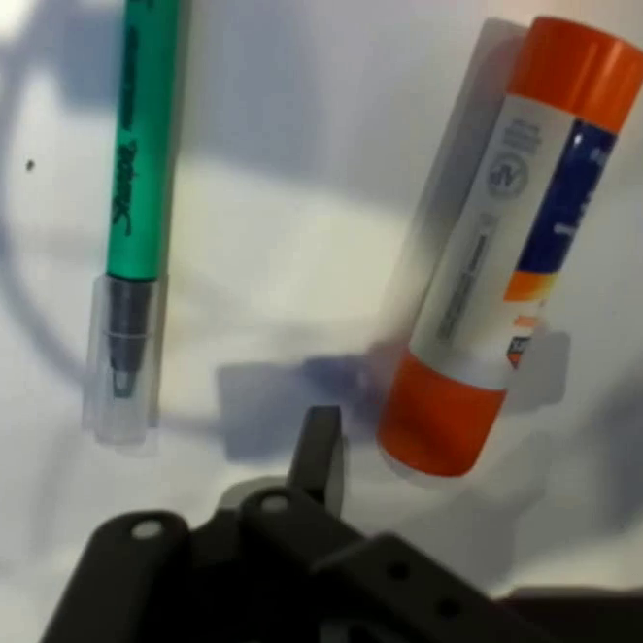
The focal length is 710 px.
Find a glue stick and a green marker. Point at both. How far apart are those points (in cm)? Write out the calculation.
Glue stick: at (496, 233), depth: about 15.2 cm
Green marker: at (142, 156), depth: about 14.3 cm
Difference in the image plane: about 7.4 cm
Depth difference = 15.2 - 14.3 = 0.9 cm
Straight-line distance = sqrt(difference in the image plane^2 + depth difference^2) = sqrt(7.4^2 + 0.9^2) = 7.5 cm
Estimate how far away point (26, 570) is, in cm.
18.3
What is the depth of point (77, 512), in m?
0.180
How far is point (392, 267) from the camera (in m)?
0.175
